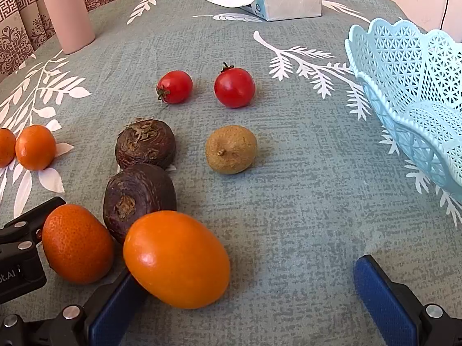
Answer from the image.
Query: Zoomed in at the top of this image and scrolling down, which of the orange at (x=171, y=253) or the brown fruit at (x=230, y=148) comes into view first?
Result: the brown fruit
Query: Pulled directly away from the camera, would the orange at (x=171, y=253) lead the way ahead of the brown fruit at (x=230, y=148)?
Result: no
